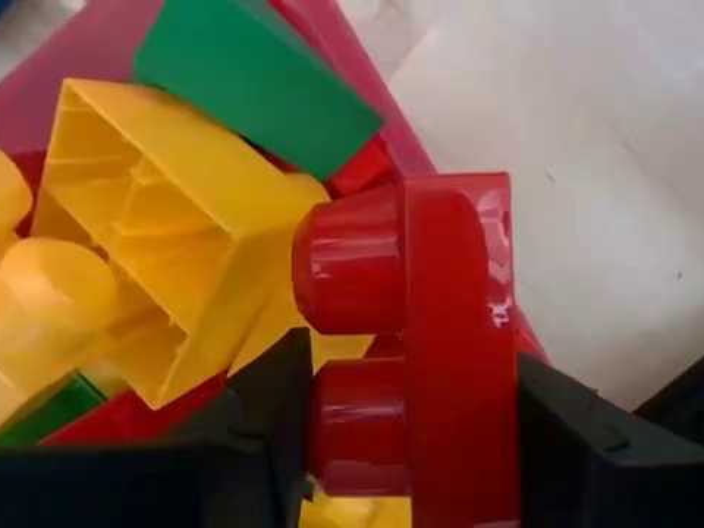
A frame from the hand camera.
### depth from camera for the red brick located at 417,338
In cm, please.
7.6 cm

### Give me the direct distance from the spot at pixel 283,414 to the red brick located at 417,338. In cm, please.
2.4 cm

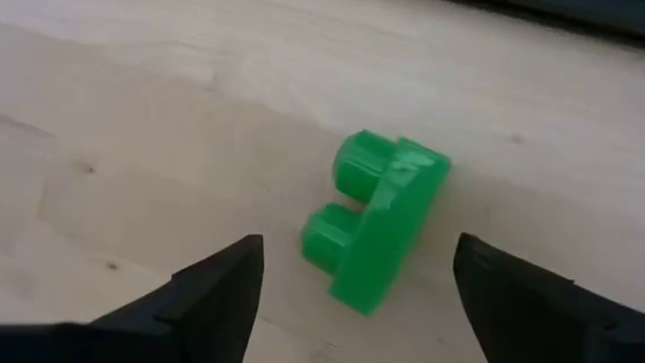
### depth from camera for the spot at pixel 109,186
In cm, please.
19.8 cm

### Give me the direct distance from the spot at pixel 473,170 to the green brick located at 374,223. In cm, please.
5.2 cm

